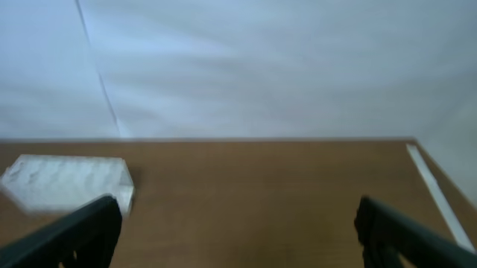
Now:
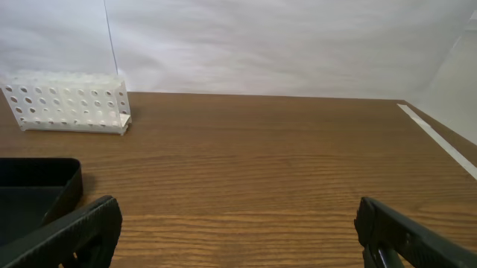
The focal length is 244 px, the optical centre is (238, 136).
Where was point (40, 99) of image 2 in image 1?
[43, 189]
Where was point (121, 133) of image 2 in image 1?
[126, 214]
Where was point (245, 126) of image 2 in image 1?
[248, 194]
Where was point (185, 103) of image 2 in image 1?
[188, 156]
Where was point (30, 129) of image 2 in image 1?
[37, 209]
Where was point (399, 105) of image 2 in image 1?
[408, 147]
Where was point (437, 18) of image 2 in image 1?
[462, 68]
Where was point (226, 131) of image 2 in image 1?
[228, 202]
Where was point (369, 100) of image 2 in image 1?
[377, 141]
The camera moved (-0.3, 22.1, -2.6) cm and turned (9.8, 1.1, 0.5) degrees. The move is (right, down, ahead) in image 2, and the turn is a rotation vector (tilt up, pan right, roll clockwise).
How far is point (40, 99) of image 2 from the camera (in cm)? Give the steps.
Same point in image 1: (43, 189)
Lens distortion: small
Corrected for the turn = (43, 189) rotated by (-9.8, -1.1, -0.5) degrees = (25, 238)
Shift in y = 238 - 99 = 139 px
Pixels from centre = 238 - 136 = 102 px
Depth = (focal length * move down - pixels from centre * move ahead) / shift = (244 * 22.1 - 102 * (-2.6)) / 139 = (5392.4 - (-265.2)) / 139 = 5657.6 / 139 = 40.7 cm
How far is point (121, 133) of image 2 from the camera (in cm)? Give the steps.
Same point in image 1: (126, 214)
Lens distortion: small
Corrected for the turn = (126, 214) rotated by (-9.8, -1.1, -0.5) degrees = (113, 265)
Shift in y = 265 - 133 = 132 px
Pixels from centre = 265 - 136 = 129 px
Depth = (focal length * move down - pixels from centre * move ahead) / shift = (244 * 22.1 - 129 * (-2.6)) / 132 = (5392.4 - (-335.4)) / 132 = 5727.8 / 132 = 43.4 cm
